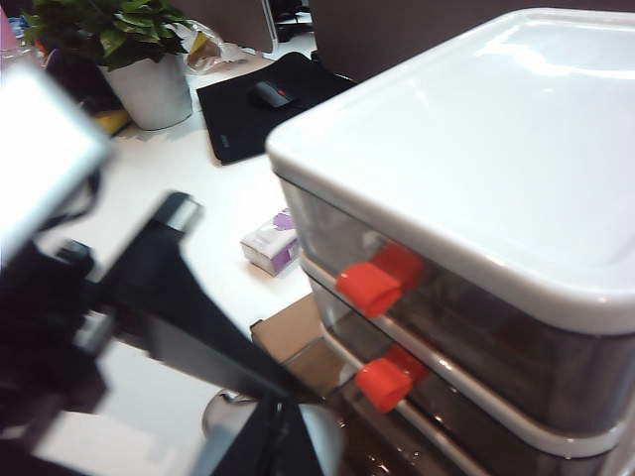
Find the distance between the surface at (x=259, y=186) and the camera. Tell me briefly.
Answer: Roughly 0.650 meters from the viewpoint.
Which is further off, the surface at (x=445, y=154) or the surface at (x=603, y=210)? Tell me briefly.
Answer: The surface at (x=445, y=154), it's more distant.
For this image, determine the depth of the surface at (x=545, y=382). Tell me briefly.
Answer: I'd say 0.109 meters.
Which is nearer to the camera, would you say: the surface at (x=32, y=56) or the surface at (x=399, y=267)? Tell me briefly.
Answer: The surface at (x=399, y=267) is nearer the lens.
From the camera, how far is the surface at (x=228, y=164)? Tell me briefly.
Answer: Approximately 0.727 meters.
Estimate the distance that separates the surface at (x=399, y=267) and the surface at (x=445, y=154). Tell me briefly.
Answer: About 0.037 meters apart.
